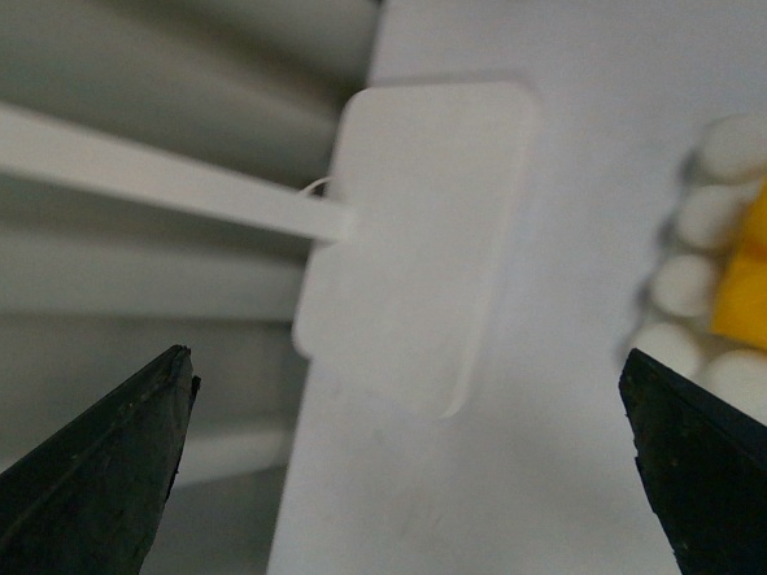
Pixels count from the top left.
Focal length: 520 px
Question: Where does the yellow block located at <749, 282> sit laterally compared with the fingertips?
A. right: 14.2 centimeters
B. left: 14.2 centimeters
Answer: A

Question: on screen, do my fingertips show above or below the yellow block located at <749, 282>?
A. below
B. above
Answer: A

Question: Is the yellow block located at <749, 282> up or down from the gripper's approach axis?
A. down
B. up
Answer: A

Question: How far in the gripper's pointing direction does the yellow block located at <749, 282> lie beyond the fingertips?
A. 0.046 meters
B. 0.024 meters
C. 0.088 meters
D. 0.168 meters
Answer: C

